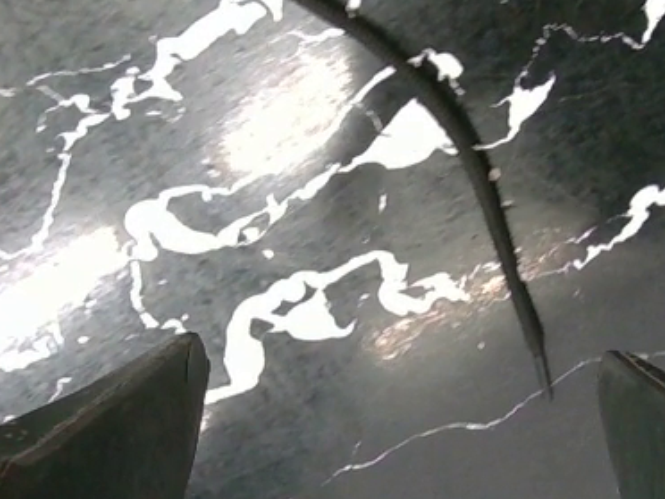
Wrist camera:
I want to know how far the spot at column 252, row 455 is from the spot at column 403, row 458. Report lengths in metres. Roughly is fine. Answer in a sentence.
Between the spot at column 252, row 455 and the spot at column 403, row 458, the distance is 0.05 m.
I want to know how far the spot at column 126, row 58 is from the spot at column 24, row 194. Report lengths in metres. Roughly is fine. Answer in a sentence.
Between the spot at column 126, row 58 and the spot at column 24, row 194, the distance is 0.06 m.
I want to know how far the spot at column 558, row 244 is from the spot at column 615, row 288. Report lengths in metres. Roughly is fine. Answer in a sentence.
Between the spot at column 558, row 244 and the spot at column 615, row 288, the distance is 0.02 m.
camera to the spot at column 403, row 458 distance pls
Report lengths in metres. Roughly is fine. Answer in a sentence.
The estimated depth of the spot at column 403, row 458 from the camera is 0.22 m.
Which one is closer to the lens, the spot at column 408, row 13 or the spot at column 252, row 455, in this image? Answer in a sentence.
Of the spot at column 408, row 13 and the spot at column 252, row 455, nearest the camera position is the spot at column 408, row 13.
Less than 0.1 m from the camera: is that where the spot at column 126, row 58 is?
no
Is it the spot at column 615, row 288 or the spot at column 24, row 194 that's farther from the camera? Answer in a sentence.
Between the spot at column 24, row 194 and the spot at column 615, row 288, the one that lies farther from the camera is the spot at column 24, row 194.
